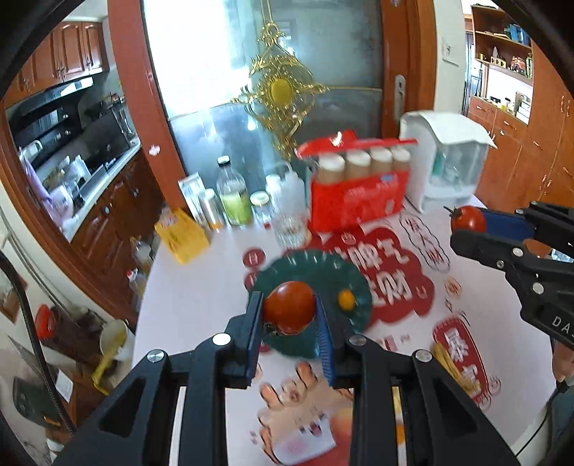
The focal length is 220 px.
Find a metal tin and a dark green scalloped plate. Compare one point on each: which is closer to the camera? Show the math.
Metal tin: at (208, 199), depth ~ 53.6 cm
Dark green scalloped plate: at (327, 274), depth ~ 45.8 cm
Compare the depths: 45.8 < 53.6
Closer: dark green scalloped plate
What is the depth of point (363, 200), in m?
0.493
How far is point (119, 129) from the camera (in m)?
1.291
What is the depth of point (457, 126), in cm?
37.9
